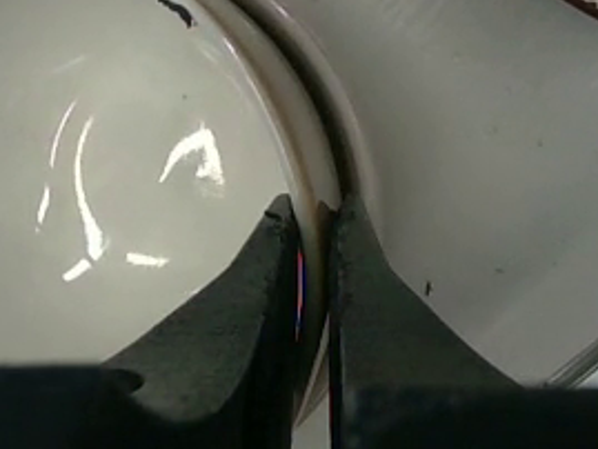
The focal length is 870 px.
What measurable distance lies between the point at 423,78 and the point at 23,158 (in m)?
0.097

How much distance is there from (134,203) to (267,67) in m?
0.071

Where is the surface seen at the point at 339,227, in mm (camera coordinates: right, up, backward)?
(6, 0, -131)

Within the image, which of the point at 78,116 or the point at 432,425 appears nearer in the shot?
the point at 432,425

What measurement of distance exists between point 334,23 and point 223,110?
0.048 meters

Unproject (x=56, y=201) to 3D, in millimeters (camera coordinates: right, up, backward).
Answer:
(-55, 6, -203)

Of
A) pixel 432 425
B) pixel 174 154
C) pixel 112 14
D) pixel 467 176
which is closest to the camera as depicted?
pixel 432 425

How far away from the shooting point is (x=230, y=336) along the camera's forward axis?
0.297ft

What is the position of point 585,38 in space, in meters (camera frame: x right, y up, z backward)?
(0.069, 0.044, -0.201)

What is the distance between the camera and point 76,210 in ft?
0.670

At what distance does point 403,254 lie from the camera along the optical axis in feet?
0.740

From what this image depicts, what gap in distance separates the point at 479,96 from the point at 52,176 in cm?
10.3

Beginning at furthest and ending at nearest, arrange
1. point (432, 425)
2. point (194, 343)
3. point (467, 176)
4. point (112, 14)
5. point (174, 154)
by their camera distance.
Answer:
point (467, 176) → point (174, 154) → point (112, 14) → point (194, 343) → point (432, 425)

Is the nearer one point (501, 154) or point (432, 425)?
point (432, 425)

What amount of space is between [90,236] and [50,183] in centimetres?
1.5

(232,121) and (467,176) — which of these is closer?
(232,121)

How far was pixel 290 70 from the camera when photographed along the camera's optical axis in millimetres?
159

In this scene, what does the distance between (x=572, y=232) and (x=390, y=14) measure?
71 millimetres

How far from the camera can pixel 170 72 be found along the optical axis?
187 millimetres

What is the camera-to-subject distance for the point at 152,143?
0.197 meters

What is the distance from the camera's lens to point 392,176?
0.729 feet

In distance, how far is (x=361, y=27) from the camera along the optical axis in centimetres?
21.6

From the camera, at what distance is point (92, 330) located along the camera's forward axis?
0.667 ft
